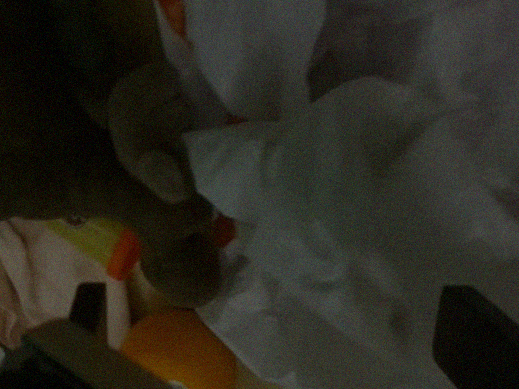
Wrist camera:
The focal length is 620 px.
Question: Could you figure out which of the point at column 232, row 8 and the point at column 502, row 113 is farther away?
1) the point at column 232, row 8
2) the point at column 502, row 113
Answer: 2)

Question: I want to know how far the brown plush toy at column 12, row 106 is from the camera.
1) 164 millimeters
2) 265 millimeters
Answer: 2)

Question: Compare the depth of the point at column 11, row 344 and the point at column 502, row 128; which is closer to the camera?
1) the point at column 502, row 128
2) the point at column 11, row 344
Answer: 1)

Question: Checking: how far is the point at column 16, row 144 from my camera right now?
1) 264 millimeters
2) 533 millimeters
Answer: 1)

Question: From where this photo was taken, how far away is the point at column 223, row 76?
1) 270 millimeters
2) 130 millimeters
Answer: 1)

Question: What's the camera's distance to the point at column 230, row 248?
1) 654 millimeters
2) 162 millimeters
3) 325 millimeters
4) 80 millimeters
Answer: 3)

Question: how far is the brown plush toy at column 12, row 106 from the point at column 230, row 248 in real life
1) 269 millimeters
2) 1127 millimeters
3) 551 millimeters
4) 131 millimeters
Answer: 4)

